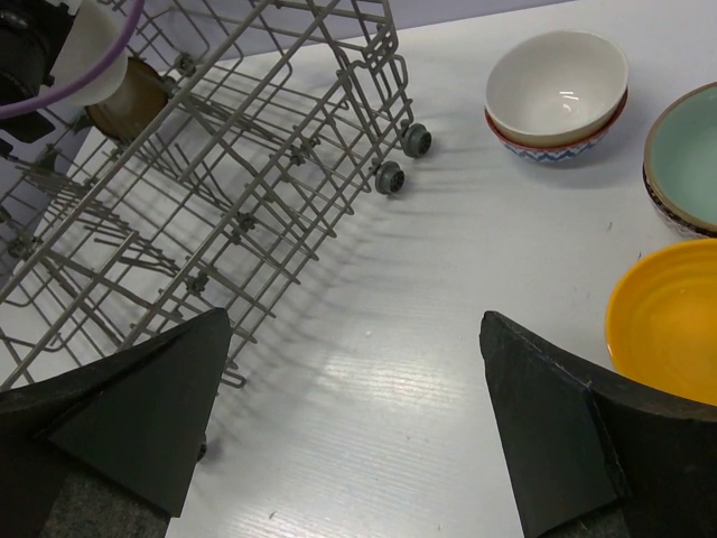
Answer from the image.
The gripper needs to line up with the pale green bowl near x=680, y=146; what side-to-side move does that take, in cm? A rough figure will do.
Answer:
For the pale green bowl near x=680, y=146: 24 cm right.
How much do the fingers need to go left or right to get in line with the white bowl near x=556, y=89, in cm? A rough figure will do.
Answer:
Looks like 18 cm right.
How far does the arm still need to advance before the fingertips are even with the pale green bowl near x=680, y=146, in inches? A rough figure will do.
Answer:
Estimated 8 in.
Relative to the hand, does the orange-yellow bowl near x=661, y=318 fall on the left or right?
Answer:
Right, judging by the image.
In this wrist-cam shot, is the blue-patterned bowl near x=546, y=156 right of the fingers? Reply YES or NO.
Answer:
YES
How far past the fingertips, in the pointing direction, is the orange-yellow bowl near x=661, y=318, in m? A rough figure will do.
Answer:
0.08 m forward.
